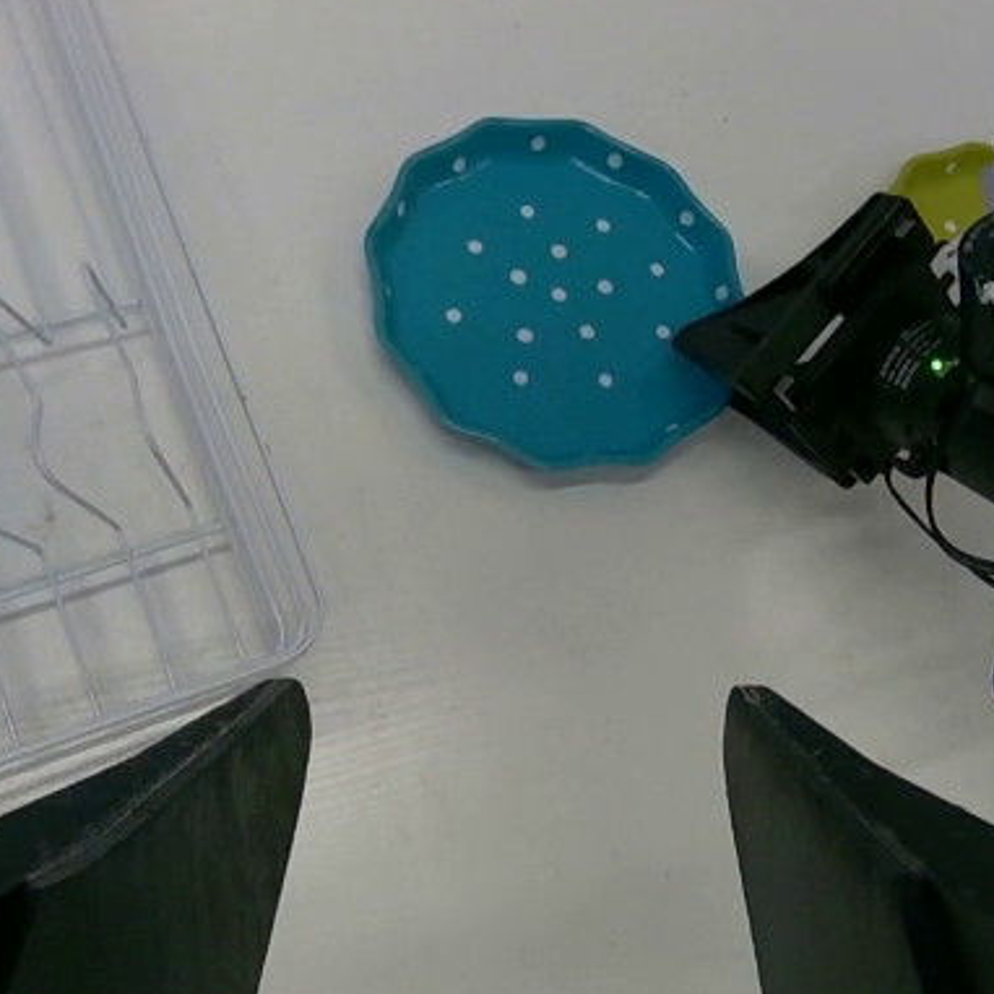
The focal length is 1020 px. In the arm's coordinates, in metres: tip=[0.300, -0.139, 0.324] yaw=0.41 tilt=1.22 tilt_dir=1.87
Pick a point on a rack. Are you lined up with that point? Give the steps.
Rack: at (206, 336)
Where the gripper would land if lowered straight down: (347, 845)
Offset right in the image ≈ -0.081 m
Offset up in the image ≈ 0.227 m
Image right, in the arm's axes = (cos(yaw), sin(yaw)) = (cos(0.41), sin(0.41)) = (0.917, 0.399)
Image up, in the arm's axes = (-sin(yaw), cos(yaw)) = (-0.399, 0.917)
Move = offset right · image right + offset up · image up = -0.081 · (0.917, 0.399) + 0.227 · (-0.399, 0.917) = (-0.165, 0.176) m
Goal = tip + move = (0.300, -0.139) + (-0.165, 0.176) = (0.135, 0.037) m
Length of the move = √((-0.165)² + 0.176²) = 0.241 m
Lined up (within 0.02 m)? 0.241 ≥ 0.02, so no
